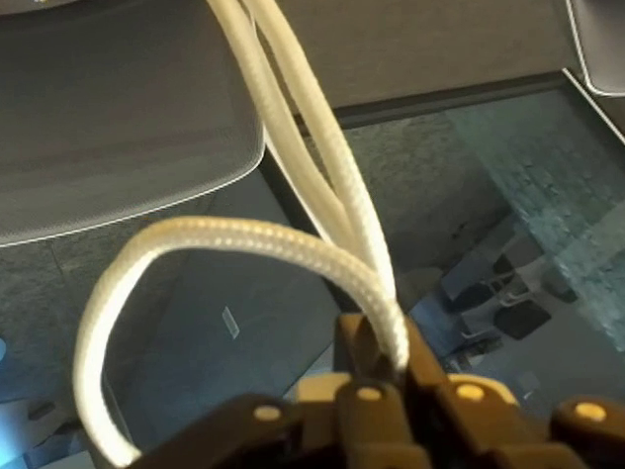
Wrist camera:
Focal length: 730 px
| depth to the spot at pixel <441, 312> (centimeters) | 450 |
| camera-to-spot at pixel <41, 96> distance (centimeters) | 73 |
| which farther the spot at pixel <494, 362> vs the spot at pixel <532, 40> | spot at pixel <494, 362> |
| the spot at pixel <57, 382> distance from viewpoint (centimeters) | 397 |
| sensor-to-spot at pixel <356, 460> distance (centimeters) | 10 |
| Distance (the spot at pixel <441, 312>, the spot at pixel <532, 40>) (centimeters) | 167 |
| the spot at pixel <143, 437> range from camera (centimeters) | 443 |
